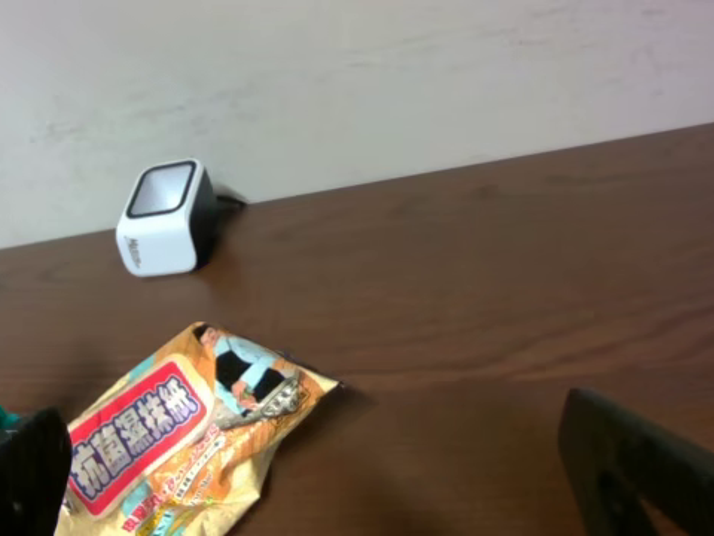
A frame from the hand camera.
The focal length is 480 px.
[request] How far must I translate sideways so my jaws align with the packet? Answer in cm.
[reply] left 7.0 centimetres
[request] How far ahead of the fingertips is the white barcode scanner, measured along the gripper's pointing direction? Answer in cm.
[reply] 40.7 centimetres
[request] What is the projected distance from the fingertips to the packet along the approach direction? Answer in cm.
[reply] 12.8 centimetres
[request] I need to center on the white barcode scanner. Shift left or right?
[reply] left
